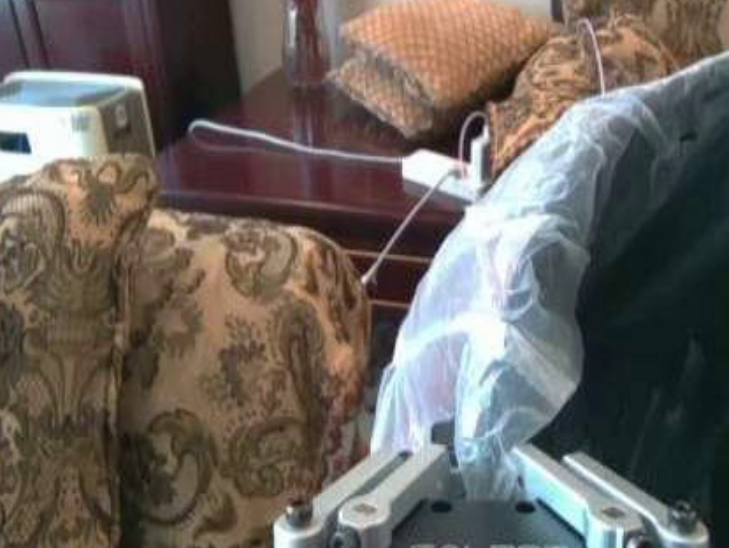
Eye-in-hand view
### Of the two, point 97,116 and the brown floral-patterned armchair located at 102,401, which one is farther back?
Point 97,116.

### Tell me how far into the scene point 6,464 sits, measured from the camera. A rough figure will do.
56 cm.

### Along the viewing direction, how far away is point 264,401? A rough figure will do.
60 cm.

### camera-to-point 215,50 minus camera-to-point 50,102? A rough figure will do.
40 cm.

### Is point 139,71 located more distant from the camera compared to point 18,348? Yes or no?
Yes.

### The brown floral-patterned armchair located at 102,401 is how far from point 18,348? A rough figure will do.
8 cm.

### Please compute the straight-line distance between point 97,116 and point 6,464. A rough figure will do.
105 cm.

